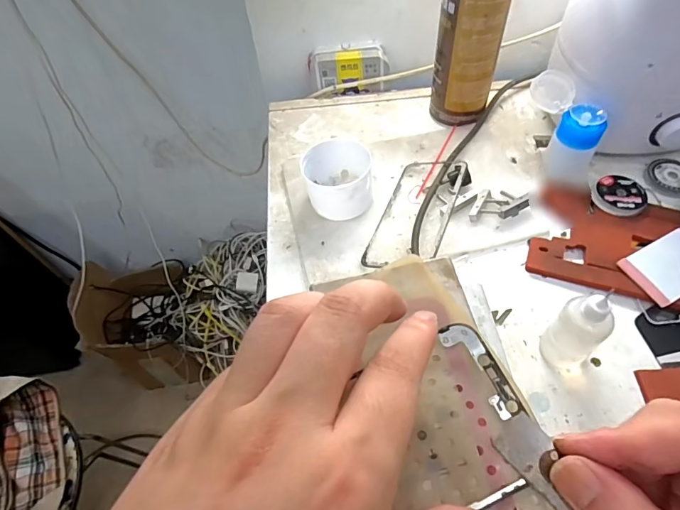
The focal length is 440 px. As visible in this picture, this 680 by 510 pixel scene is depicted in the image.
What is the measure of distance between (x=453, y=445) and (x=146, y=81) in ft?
2.357

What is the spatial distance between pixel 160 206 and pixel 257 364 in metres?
0.936

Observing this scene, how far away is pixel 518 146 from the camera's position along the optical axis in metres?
0.473

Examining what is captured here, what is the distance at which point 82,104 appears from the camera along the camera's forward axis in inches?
29.13

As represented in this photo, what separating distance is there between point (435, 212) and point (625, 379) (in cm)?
20.9

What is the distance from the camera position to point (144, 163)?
88.8cm

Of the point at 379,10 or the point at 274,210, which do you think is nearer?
the point at 274,210

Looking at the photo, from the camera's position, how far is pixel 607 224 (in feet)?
1.298

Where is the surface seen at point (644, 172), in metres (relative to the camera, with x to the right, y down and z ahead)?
(0.316, -0.086, 0.435)

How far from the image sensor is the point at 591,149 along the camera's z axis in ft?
1.341

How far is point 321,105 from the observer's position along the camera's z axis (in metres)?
0.535

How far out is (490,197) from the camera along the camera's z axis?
16.61 inches

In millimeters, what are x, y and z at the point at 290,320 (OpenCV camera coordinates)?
(-16, 21, 143)

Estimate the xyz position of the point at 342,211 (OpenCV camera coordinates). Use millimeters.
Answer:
(3, -41, 415)

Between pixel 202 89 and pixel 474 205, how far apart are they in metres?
0.553

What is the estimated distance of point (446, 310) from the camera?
20.7 cm

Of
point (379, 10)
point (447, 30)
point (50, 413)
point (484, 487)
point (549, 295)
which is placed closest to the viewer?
point (484, 487)

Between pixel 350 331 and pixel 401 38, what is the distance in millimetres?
471

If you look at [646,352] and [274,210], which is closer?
[646,352]

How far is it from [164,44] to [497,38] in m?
0.519

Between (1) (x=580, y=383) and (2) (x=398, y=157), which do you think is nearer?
(1) (x=580, y=383)

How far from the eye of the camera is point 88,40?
651 mm

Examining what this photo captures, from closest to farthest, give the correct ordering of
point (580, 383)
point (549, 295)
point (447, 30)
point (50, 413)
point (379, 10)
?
point (580, 383)
point (549, 295)
point (447, 30)
point (379, 10)
point (50, 413)
